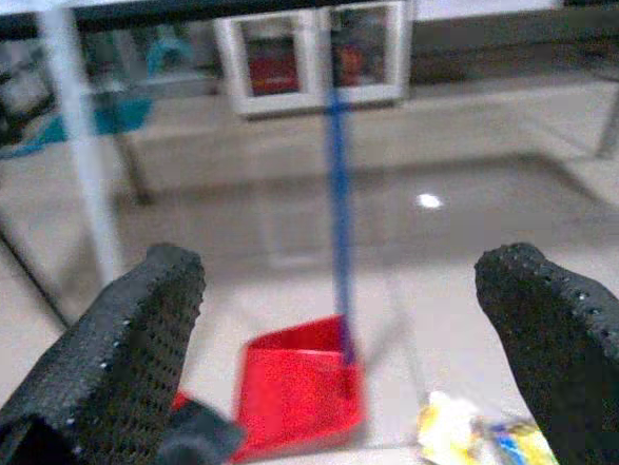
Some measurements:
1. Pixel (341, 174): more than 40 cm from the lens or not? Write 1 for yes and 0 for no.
1
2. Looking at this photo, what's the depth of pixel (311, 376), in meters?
0.858 m.
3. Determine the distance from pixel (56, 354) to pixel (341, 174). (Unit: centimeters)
44.1 cm.
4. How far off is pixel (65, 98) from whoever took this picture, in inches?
20.2 in.
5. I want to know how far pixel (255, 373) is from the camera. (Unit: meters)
0.875 m.
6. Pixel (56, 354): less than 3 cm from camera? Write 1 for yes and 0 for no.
0
